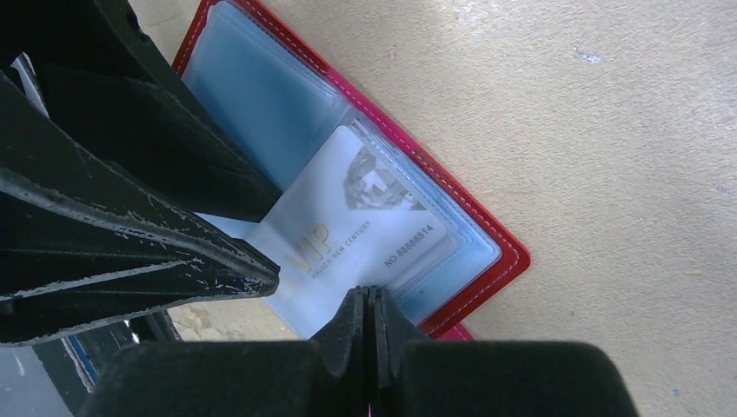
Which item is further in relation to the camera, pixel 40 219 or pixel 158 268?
pixel 158 268

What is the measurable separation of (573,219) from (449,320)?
5.8 centimetres

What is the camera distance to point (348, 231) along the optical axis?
0.485 ft

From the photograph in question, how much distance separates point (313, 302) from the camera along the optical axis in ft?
0.543

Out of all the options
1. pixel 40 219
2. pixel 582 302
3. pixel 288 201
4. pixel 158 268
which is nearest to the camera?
pixel 40 219

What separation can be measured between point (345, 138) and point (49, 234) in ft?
0.298

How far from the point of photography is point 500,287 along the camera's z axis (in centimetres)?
13.9

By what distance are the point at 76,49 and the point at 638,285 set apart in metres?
0.186

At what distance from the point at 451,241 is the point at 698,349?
87mm

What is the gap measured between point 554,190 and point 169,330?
223 millimetres

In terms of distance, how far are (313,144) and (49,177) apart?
87mm

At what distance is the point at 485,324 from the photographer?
0.148m

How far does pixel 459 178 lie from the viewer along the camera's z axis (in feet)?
0.448

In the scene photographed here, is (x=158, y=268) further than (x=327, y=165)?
No

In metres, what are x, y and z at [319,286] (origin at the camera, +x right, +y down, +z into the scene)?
(-0.024, 0.031, 0.161)

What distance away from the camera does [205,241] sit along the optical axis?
0.107 m

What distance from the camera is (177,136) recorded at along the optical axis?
12.7 cm

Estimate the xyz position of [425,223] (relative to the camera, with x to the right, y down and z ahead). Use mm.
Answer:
(18, 4, 137)

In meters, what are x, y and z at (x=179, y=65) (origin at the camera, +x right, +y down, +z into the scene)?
(-0.087, -0.065, 0.166)

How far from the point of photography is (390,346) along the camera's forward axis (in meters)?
0.085

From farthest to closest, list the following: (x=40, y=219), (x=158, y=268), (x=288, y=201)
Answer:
(x=288, y=201), (x=158, y=268), (x=40, y=219)

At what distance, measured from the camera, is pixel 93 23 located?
3.91 inches

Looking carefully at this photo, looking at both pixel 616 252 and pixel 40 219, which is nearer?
pixel 40 219
